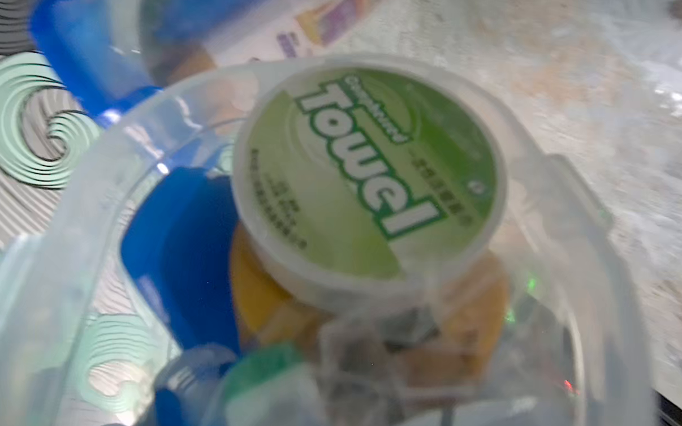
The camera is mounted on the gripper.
In this photo, of point <591, 136> and point <241, 381>, the more distant one is point <591, 136>.
The distance from the camera to point <671, 46> is 111 millimeters.
Comparing point <419, 0> and point <113, 25>, the smaller distance from the camera belongs to point <113, 25>.
Measured point to point, point <671, 46> and point <419, 0> are 126 millimeters apart.
Going straight from point <159, 12> to point <241, 381> covers 119 millimeters.
A straight line from point <591, 136> to point <467, 418> would be 140 millimeters long.
